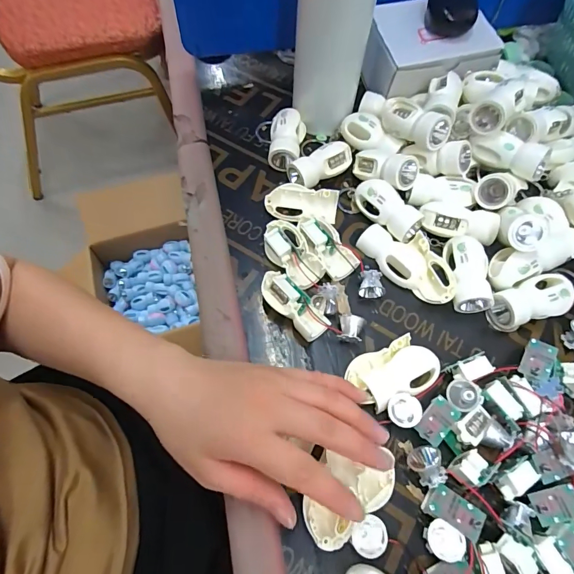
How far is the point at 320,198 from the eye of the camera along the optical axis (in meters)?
0.36

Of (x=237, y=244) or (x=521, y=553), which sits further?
(x=237, y=244)

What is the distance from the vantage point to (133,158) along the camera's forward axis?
136.8 centimetres

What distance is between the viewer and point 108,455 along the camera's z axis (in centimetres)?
33.8

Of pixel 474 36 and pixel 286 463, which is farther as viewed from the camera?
pixel 474 36

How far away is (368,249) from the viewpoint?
34.9 centimetres

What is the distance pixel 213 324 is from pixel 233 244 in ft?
0.27

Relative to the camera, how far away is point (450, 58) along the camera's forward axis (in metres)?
0.39

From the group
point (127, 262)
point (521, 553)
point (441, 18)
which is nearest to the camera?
point (521, 553)

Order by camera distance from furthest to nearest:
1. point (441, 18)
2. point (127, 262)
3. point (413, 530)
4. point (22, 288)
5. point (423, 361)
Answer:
point (127, 262), point (441, 18), point (22, 288), point (423, 361), point (413, 530)

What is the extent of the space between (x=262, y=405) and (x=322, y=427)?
0.120ft

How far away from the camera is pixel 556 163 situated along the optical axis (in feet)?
1.24

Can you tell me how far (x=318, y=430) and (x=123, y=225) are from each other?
935mm

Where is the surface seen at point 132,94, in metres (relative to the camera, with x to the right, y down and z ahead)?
(-0.403, -0.502, 1.019)

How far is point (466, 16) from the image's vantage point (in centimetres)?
38.0

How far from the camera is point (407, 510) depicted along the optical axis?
0.27 meters

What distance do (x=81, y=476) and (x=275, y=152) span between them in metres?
0.33

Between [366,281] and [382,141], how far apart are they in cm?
14.6

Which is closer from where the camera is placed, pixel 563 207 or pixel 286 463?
pixel 286 463

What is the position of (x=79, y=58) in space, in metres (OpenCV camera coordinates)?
(-0.489, -0.537, 0.919)

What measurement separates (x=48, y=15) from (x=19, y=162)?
449 millimetres

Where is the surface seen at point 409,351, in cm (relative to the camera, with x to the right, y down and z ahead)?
(9.5, 5.0, 30.3)

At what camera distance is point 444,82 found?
378 millimetres
